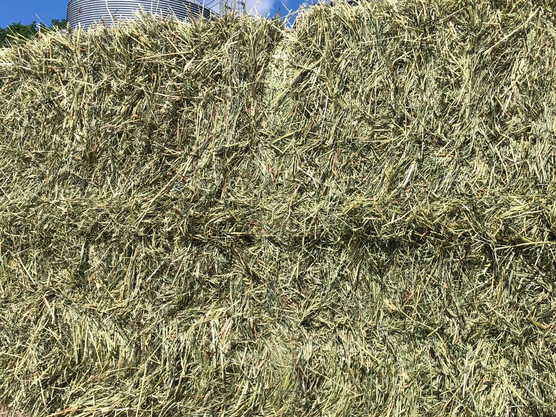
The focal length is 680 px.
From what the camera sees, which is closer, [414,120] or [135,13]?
[414,120]

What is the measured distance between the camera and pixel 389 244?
2.23 metres

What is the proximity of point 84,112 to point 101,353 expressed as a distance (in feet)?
3.19

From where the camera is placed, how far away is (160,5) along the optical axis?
318cm

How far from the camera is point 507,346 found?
202 cm

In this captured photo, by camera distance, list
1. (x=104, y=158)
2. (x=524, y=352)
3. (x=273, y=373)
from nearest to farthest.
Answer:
(x=524, y=352)
(x=273, y=373)
(x=104, y=158)

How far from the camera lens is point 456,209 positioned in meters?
2.10

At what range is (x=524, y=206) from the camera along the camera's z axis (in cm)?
198

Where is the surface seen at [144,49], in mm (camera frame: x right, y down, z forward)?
(-530, -636, 2811)

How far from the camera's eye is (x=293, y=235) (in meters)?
2.40

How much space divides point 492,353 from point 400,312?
312 mm

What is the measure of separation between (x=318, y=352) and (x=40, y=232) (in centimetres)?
132

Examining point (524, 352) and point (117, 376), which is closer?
point (524, 352)

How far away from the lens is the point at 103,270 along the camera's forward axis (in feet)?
9.13

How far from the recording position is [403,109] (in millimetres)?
2254

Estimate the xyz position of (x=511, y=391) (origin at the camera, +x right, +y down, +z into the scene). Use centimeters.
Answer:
(70, 55, 198)

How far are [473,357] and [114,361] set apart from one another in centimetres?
140

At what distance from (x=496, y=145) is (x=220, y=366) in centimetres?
124

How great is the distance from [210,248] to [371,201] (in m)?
0.67

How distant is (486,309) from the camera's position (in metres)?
2.04

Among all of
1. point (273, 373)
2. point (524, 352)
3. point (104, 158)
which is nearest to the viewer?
point (524, 352)

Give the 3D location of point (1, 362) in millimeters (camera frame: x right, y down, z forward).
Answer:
(-1151, 644, 3019)

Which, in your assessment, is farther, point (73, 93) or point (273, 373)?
point (73, 93)
